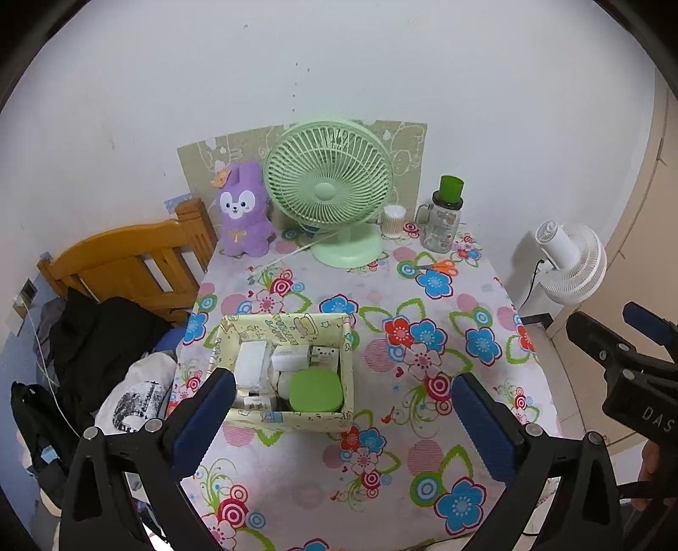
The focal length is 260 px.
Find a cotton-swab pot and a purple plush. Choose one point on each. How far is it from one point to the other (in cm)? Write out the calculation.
Cotton-swab pot: at (393, 221), depth ≈ 60.4 cm
Purple plush: at (244, 212), depth ≈ 53.5 cm
Gap in the image plane ≈ 34.4 cm
Depth gap = 60.4 − 53.5 = 6.9 cm
Straight-line distance = √(gap in the image plane² + depth gap²) = √(34.4² + 6.9²) = 35.1 cm
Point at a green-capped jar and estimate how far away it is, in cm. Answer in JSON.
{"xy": [443, 221], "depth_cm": 53.4}
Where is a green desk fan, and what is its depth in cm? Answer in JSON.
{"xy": [329, 187], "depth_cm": 38.2}
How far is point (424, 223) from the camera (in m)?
0.58
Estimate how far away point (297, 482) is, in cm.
30.1
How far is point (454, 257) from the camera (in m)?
0.60
